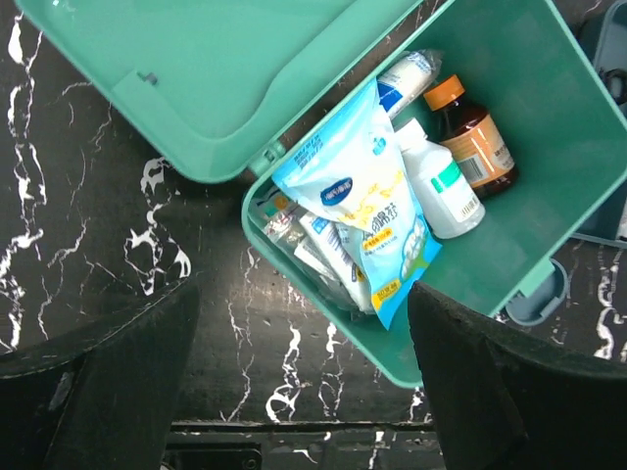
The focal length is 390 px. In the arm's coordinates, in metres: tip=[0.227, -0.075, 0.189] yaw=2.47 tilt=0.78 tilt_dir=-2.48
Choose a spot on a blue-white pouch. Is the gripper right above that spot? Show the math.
Blue-white pouch: at (347, 176)
Where the gripper would land: (279, 260)
Gap right in the picture ≈ 0.048 m
Gap up in the picture ≈ 0.046 m
Picture right, in the arm's axes = (cos(yaw), sin(yaw)) = (cos(2.47), sin(2.47)) = (-0.783, 0.622)
Picture up, in the arm's axes = (-sin(yaw), cos(yaw)) = (-0.622, -0.783)
Move = gap right × picture right + gap up × picture up = 0.048 × (-0.783, 0.622) + 0.046 × (-0.622, -0.783) = (-0.066, -0.006) m
Target = tip + move = (0.227, -0.075) + (-0.066, -0.006) = (0.161, -0.081) m
Length of the move = √((-0.066)² + (-0.006)²) = 0.066 m
Lined up (within 0.02 m)? 0.066 ≥ 0.02, so no
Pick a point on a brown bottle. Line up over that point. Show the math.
Brown bottle: at (468, 132)
Where the gripper would land: (279, 260)
Gap right in the picture ≈ 0.161 m
Gap up in the picture ≈ 0.083 m
Picture right, in the arm's axes = (cos(yaw), sin(yaw)) = (cos(2.47), sin(2.47)) = (-0.783, 0.622)
Picture up, in the arm's axes = (-sin(yaw), cos(yaw)) = (-0.622, -0.783)
Move = gap right × picture right + gap up × picture up = 0.161 × (-0.783, 0.622) + 0.083 × (-0.622, -0.783) = (-0.178, 0.035) m
Target = tip + move = (0.227, -0.075) + (-0.178, 0.035) = (0.049, -0.040) m
Length of the move = √((-0.178)² + 0.035²) = 0.181 m
Lined up to begin with (within 0.02 m)? 0.181 ≥ 0.02, so no
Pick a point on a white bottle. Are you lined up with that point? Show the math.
White bottle: at (454, 210)
Where the gripper would land: (279, 260)
Gap right in the picture ≈ 0.149 m
Gap up in the picture ≈ 0.023 m
Picture right, in the arm's axes = (cos(yaw), sin(yaw)) = (cos(2.47), sin(2.47)) = (-0.783, 0.622)
Picture up, in the arm's axes = (-sin(yaw), cos(yaw)) = (-0.622, -0.783)
Move = gap right × picture right + gap up × picture up = 0.149 × (-0.783, 0.622) + 0.023 × (-0.622, -0.783) = (-0.131, 0.075) m
Target = tip + move = (0.227, -0.075) + (-0.131, 0.075) = (0.096, 0.000) m
Length of the move = √((-0.131)² + 0.075²) = 0.151 m
Lined up (within 0.02 m)? 0.151 ≥ 0.02, so no
